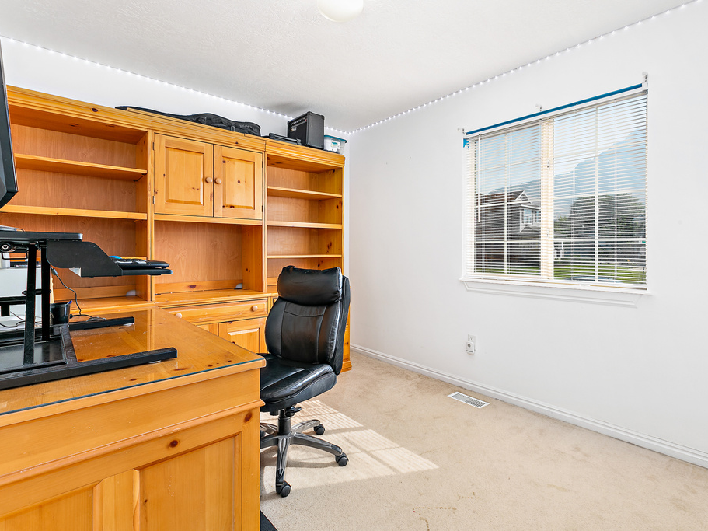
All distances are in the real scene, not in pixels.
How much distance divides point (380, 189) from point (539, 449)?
8.96 ft

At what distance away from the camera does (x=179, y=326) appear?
4.86 ft

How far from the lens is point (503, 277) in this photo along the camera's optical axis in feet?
9.67

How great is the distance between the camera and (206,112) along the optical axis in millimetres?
3236

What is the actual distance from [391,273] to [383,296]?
0.90 feet

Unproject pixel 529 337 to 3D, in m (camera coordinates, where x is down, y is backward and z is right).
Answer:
(0.53, -2.75, 1.31)

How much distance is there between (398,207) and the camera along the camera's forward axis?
3.75 meters

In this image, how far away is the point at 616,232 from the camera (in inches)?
92.3

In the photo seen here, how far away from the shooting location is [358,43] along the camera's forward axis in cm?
243

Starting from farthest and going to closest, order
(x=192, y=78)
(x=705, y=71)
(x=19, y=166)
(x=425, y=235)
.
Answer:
(x=425, y=235) > (x=192, y=78) > (x=19, y=166) > (x=705, y=71)

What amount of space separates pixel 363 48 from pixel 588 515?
288 cm

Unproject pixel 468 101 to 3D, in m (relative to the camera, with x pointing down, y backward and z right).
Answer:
(-1.39, -3.12, 0.97)

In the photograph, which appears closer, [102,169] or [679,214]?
[679,214]

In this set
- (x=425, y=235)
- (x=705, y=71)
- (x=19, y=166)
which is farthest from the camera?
(x=425, y=235)

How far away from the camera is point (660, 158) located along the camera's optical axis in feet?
7.01

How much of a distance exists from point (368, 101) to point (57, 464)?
11.0 ft

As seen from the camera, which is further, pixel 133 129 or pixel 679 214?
pixel 133 129

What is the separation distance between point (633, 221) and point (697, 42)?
3.27 ft

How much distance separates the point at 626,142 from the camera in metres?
2.31

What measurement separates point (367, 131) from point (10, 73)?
9.63 ft

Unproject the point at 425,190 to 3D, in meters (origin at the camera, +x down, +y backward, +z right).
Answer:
(-0.71, -3.48, 0.68)

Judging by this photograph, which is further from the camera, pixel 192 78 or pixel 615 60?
pixel 192 78

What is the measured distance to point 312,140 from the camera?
348 centimetres
